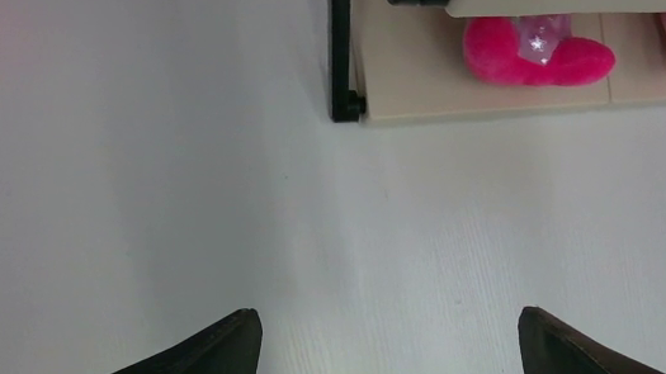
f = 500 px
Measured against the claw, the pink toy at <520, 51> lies right.
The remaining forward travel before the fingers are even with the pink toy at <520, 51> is 0.278 m.
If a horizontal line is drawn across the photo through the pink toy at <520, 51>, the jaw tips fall below it.
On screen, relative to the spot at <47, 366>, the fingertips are higher.
